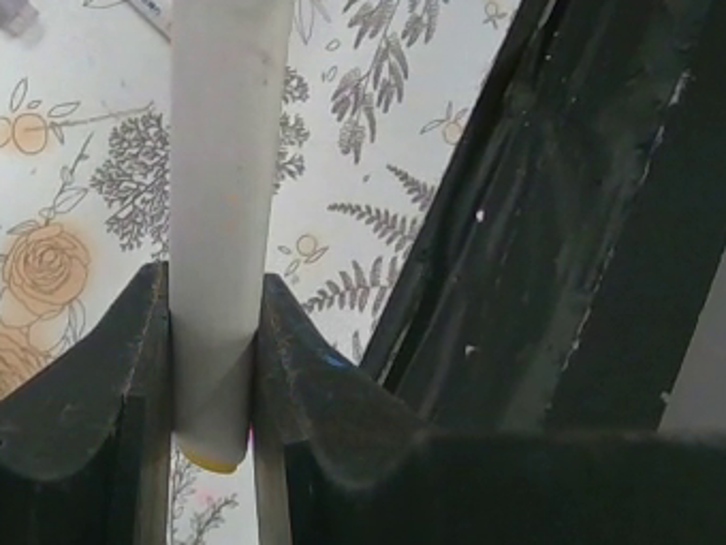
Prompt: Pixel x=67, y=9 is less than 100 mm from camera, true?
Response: nope

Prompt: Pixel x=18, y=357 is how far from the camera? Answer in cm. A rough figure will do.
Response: about 25 cm

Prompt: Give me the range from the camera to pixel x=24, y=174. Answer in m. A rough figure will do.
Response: about 0.25 m

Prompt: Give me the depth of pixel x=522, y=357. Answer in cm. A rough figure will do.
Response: about 34 cm

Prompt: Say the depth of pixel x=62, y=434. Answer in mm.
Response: about 74 mm

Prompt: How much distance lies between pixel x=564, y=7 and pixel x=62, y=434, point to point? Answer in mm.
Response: about 315 mm

